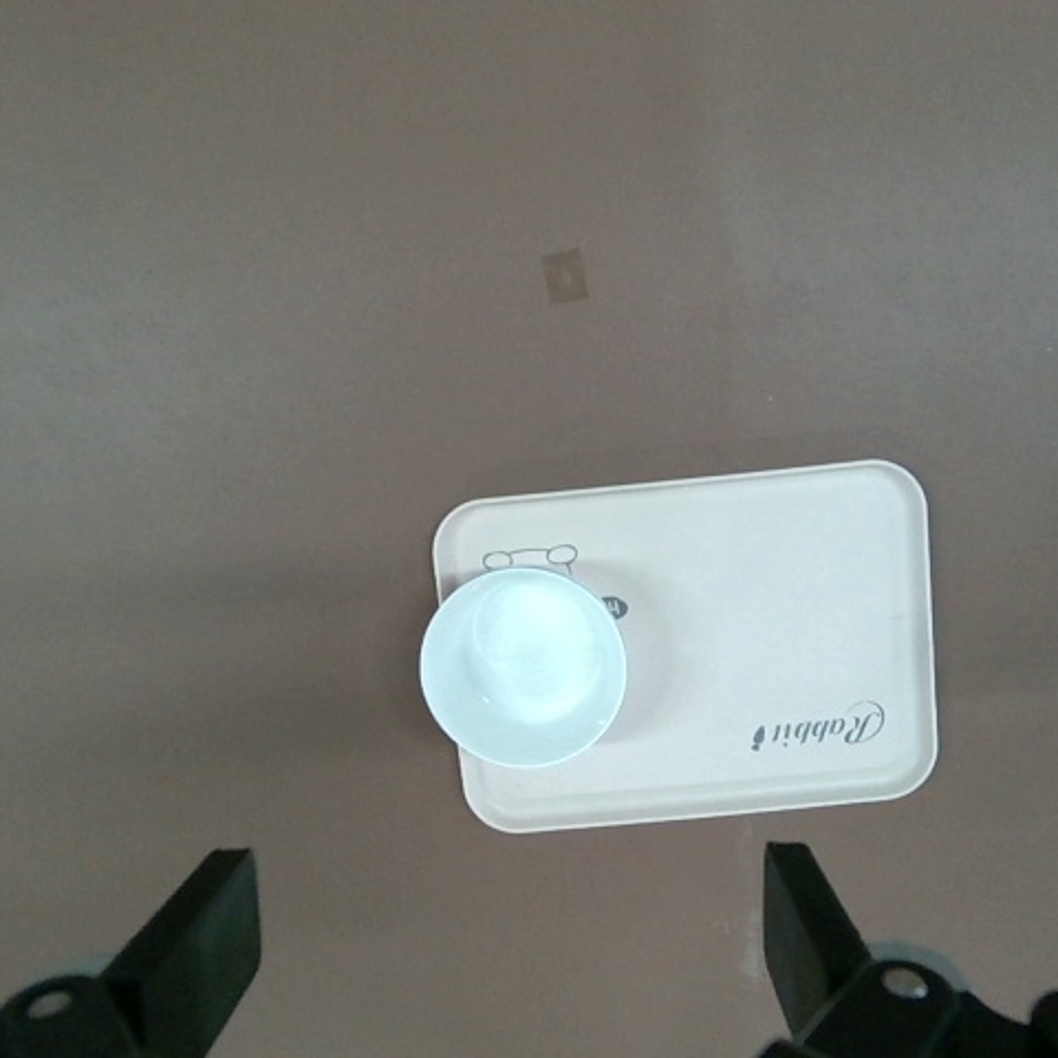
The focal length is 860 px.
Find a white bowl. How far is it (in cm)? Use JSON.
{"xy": [525, 651], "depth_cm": 52.9}
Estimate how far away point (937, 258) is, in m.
0.506
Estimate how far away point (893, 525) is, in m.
0.527
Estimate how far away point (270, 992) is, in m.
0.583
